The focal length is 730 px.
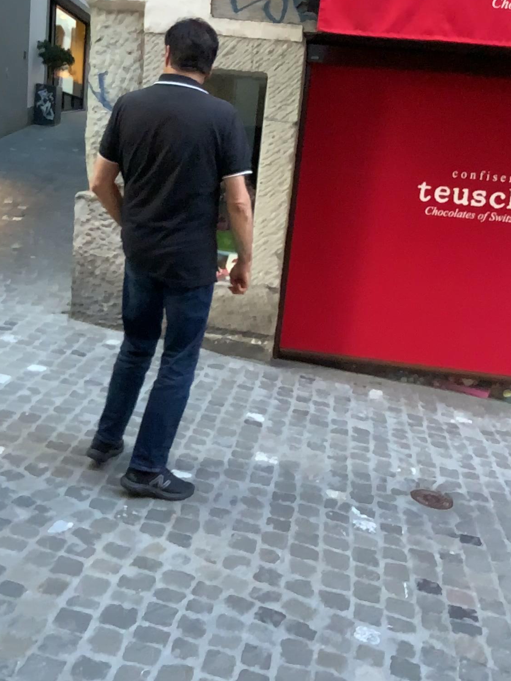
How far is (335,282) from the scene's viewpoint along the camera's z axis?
4.74 metres

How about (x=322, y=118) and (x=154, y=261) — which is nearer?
(x=154, y=261)

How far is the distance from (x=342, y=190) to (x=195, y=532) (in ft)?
8.85

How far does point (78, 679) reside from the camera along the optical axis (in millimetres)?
1783

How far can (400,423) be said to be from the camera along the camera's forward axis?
13.4 ft

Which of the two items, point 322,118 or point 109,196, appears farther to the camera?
point 322,118

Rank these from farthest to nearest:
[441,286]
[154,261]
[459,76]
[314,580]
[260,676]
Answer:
[441,286], [459,76], [154,261], [314,580], [260,676]

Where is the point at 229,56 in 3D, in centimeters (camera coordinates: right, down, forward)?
(-15, -169, 434)

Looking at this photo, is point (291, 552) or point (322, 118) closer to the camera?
point (291, 552)

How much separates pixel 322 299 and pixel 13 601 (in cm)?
311

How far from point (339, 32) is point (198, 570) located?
8.42 ft

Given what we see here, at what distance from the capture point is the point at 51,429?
320 cm

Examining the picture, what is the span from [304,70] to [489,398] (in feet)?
7.64

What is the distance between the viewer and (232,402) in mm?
3903

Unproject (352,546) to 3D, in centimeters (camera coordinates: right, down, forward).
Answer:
(35, 75, 270)

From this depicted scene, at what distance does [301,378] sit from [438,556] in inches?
74.0

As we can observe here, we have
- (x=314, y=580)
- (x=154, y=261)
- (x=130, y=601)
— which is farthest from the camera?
(x=154, y=261)

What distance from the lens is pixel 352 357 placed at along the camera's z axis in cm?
483

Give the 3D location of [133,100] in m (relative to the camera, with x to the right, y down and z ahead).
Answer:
(-0.42, -0.82, 2.50)

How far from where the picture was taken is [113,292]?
4.73 metres

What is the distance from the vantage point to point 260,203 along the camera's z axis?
4.57 m

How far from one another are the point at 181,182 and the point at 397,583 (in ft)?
5.06

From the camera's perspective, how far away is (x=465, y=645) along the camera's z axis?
226cm
